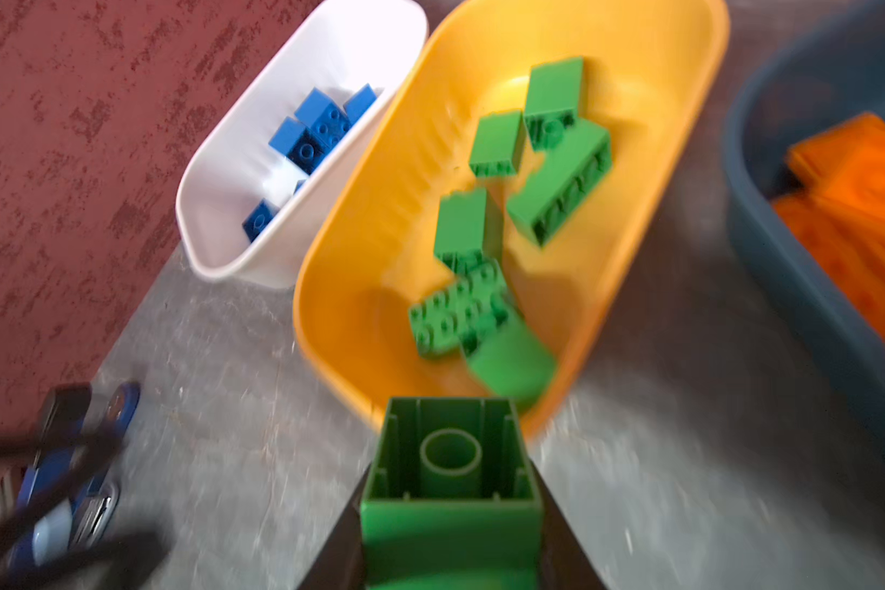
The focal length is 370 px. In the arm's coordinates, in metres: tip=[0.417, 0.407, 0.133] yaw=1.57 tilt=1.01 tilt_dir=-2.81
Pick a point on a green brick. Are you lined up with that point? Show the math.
Green brick: pixel (555, 91)
Going straight down, the gripper lands at: (542, 476)
Gap right in the image: about 0.043 m
Gap up in the image: about 0.193 m
Image right, in the arm's axes = (cos(yaw), sin(yaw)) = (cos(1.57), sin(1.57)) = (0.001, 1.000)
Image up, in the arm's axes = (-sin(yaw), cos(yaw)) = (-1.000, 0.001)
Move = gap right * image right + gap up * image up = 0.043 * (0.001, 1.000) + 0.193 * (-1.000, 0.001) = (-0.193, 0.043) m
Target = tip + move = (0.417, 0.407) + (-0.193, 0.043) = (0.224, 0.450) m
Distance to move = sqrt((-0.193)^2 + 0.043^2) = 0.198 m
Lined up (within 0.02 m)? 0.198 >= 0.02, so no
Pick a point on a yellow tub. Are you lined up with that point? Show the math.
Yellow tub: pixel (641, 19)
Going straight down, the gripper lands at: (542, 476)
Gap right in the image: about 0.092 m
Gap up in the image: about 0.202 m
Image right, in the arm's axes = (cos(yaw), sin(yaw)) = (cos(1.57), sin(1.57)) = (0.001, 1.000)
Image up, in the arm's axes = (-sin(yaw), cos(yaw)) = (-1.000, 0.001)
Move = gap right * image right + gap up * image up = 0.092 * (0.001, 1.000) + 0.202 * (-1.000, 0.001) = (-0.202, 0.092) m
Target = tip + move = (0.417, 0.407) + (-0.202, 0.092) = (0.215, 0.499) m
Distance to move = sqrt((-0.202)^2 + 0.092^2) = 0.222 m
Lined up (within 0.02 m)? 0.222 >= 0.02, so no
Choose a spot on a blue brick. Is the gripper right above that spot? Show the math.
Blue brick: pixel (321, 116)
Going straight down, the gripper lands at: (542, 476)
Gap right in the image: about -0.152 m
Gap up in the image: about 0.271 m
Image right, in the arm's axes = (cos(yaw), sin(yaw)) = (cos(1.57), sin(1.57)) = (0.001, 1.000)
Image up, in the arm's axes = (-sin(yaw), cos(yaw)) = (-1.000, 0.001)
Move = gap right * image right + gap up * image up = -0.152 * (0.001, 1.000) + 0.271 * (-1.000, 0.001) = (-0.271, -0.152) m
Target = tip + move = (0.417, 0.407) + (-0.271, -0.152) = (0.146, 0.255) m
Distance to move = sqrt((-0.271)^2 + (-0.152)^2) = 0.311 m
Lined up (within 0.02 m)? 0.311 >= 0.02, so no
